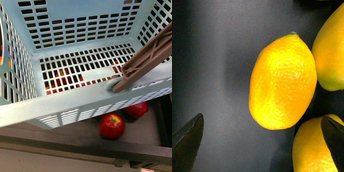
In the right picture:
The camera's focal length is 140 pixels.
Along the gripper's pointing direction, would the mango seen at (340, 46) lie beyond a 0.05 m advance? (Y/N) N
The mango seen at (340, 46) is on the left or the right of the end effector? Easy: right.
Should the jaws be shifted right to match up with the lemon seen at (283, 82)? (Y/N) Y
